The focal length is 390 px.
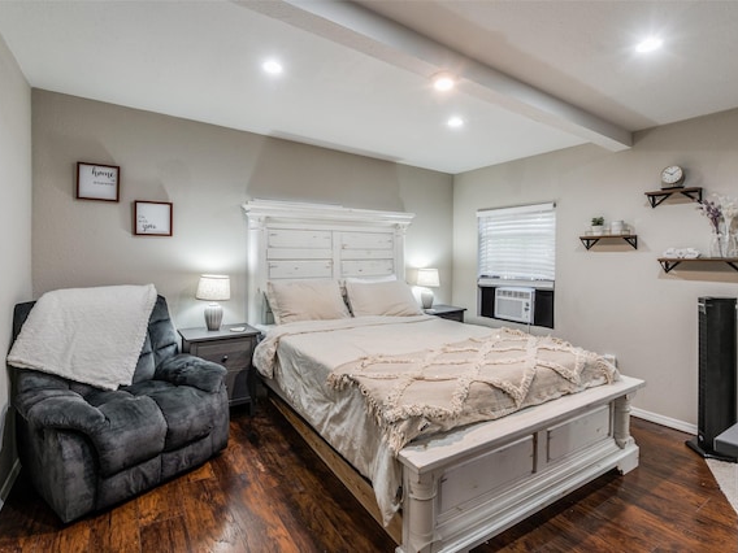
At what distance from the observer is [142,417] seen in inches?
78.7

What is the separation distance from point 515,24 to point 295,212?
2.41m

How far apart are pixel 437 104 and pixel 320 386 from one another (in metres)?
2.14

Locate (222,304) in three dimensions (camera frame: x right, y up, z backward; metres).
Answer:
(-1.32, -0.25, -3.44)

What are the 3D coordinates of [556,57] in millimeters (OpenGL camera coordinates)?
(1021, 1195, -2154)

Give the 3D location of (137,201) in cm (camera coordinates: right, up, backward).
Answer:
(-184, 59, -299)

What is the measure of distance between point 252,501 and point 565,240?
3.53 m

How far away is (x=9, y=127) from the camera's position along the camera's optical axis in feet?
6.77

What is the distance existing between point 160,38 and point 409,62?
4.29ft

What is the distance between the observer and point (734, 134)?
2.86 meters

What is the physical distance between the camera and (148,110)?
301cm

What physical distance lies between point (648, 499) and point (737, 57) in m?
2.44

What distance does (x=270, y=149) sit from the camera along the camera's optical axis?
3.62m

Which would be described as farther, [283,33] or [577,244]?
[577,244]

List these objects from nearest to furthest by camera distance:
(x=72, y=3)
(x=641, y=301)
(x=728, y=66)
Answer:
(x=72, y=3)
(x=728, y=66)
(x=641, y=301)

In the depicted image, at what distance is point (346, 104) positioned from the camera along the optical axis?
9.31 ft

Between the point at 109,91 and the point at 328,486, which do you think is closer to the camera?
the point at 328,486

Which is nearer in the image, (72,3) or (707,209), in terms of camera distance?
(72,3)

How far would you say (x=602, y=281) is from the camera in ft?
11.9

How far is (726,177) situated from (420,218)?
2712mm

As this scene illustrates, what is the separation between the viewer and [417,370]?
2.06 meters

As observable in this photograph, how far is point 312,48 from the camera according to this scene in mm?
2078

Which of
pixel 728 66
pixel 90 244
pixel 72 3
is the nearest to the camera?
pixel 72 3
